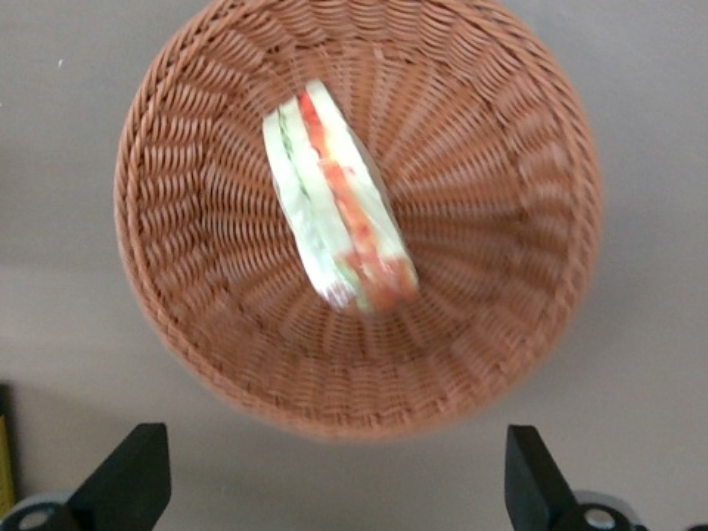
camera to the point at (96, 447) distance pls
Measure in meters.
I'd say 0.478 meters.
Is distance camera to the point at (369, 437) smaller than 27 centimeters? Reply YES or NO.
NO
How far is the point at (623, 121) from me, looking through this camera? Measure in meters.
Somewhere near 0.358 meters.
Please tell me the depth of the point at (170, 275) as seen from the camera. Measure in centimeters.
38.1 centimeters or so.
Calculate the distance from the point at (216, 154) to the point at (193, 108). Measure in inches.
Best guess: 1.4 inches.
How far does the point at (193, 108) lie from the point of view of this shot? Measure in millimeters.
It's 360 millimeters away.
